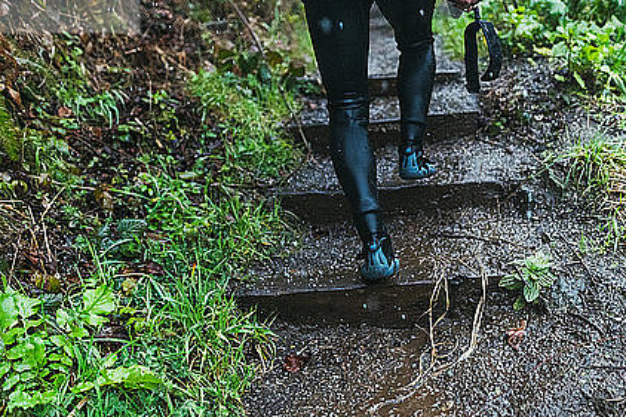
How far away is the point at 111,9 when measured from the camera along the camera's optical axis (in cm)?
400

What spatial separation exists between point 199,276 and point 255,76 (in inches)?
74.1

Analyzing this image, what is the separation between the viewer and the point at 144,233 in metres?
2.82

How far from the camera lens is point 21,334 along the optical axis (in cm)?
221

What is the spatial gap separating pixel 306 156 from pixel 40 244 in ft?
4.64

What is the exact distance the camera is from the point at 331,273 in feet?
8.85

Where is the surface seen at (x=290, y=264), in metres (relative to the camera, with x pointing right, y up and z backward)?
(-0.10, -0.25, -2.82)

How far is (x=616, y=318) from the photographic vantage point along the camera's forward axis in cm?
232

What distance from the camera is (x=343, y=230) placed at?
119 inches

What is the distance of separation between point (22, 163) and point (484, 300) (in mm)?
2082

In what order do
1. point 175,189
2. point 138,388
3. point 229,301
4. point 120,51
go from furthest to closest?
point 120,51 → point 175,189 → point 229,301 → point 138,388

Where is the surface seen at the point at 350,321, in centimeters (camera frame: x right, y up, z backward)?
(16, -47, -262)

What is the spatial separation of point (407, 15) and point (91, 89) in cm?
187

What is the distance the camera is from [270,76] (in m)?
4.05

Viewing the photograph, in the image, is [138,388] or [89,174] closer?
[138,388]

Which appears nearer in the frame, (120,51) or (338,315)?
(338,315)

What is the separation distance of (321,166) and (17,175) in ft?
4.69

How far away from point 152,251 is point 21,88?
3.82 feet

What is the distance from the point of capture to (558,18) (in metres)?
3.78

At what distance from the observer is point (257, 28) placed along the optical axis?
196 inches

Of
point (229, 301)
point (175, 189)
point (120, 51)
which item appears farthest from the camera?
point (120, 51)

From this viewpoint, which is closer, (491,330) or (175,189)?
(491,330)

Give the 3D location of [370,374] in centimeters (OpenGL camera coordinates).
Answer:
(22, -63, -239)
